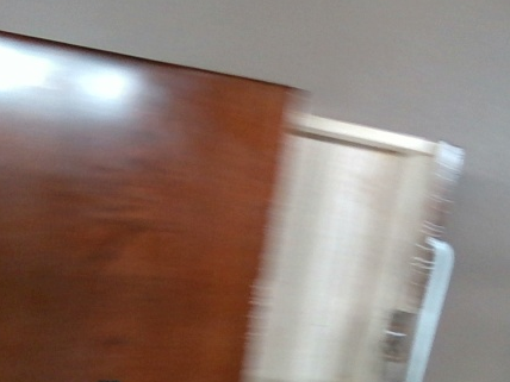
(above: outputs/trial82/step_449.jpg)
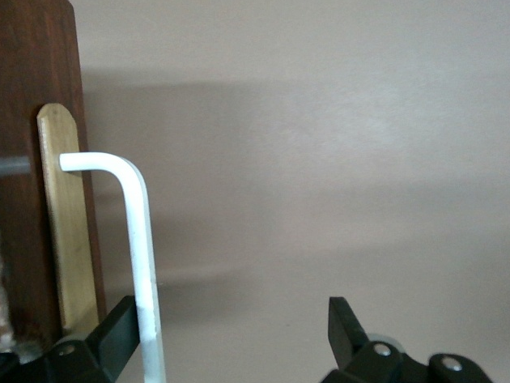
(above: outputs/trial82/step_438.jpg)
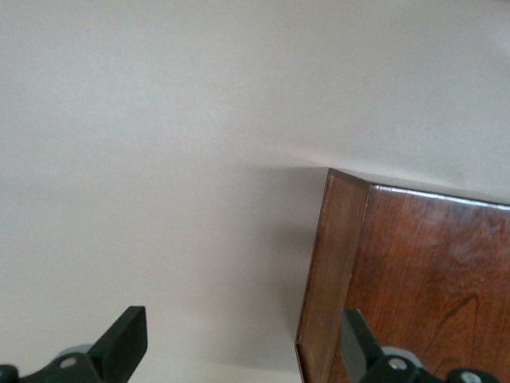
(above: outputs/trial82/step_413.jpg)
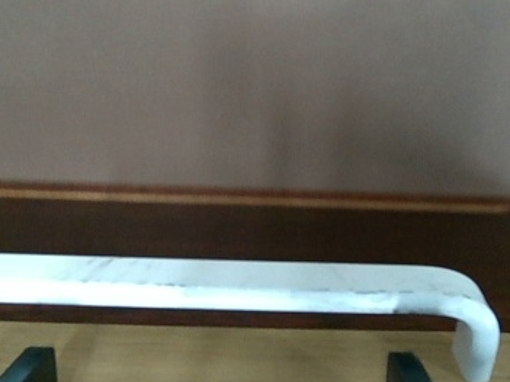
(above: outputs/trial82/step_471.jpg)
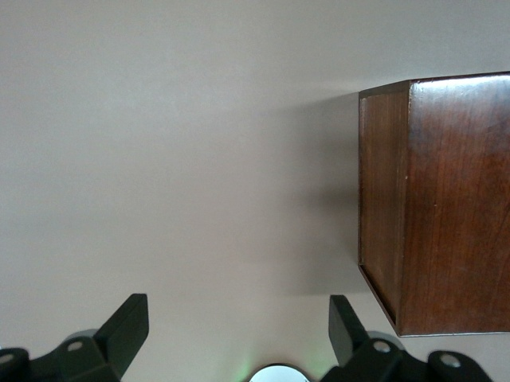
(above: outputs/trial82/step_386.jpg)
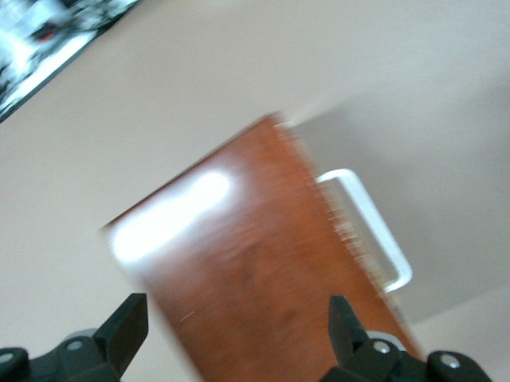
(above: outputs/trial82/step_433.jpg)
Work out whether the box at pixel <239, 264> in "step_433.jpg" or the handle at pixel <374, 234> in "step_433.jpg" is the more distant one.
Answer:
The handle, it's more distant.
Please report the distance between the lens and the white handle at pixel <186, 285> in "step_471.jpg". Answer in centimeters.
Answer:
The depth is 14.1 cm.
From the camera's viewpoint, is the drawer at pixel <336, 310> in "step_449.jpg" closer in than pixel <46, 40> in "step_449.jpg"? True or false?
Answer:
false
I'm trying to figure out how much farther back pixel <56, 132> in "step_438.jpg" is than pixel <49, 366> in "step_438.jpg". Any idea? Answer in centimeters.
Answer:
By about 3.3 cm.
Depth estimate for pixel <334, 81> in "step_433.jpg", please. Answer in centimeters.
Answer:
Approximately 51.1 cm.
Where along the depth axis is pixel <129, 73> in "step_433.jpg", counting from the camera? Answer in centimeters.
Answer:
Depth: 58.3 cm.
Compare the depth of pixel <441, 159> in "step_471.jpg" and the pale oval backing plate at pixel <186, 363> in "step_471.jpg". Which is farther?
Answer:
I'd go with pixel <441, 159> in "step_471.jpg".
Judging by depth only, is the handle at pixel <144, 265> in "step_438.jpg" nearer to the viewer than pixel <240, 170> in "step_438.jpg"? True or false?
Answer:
true
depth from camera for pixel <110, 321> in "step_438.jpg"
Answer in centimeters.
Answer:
That's 12.4 cm.
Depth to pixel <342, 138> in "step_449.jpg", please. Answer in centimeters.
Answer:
Its depth is about 40.2 cm.
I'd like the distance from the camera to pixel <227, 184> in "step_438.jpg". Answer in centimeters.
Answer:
The camera is 28.7 cm from pixel <227, 184> in "step_438.jpg".
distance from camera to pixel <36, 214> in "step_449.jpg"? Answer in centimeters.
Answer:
33.9 cm, roughly.
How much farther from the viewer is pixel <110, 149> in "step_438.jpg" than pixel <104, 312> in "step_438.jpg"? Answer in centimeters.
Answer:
Roughly 11.9 cm farther from the camera.
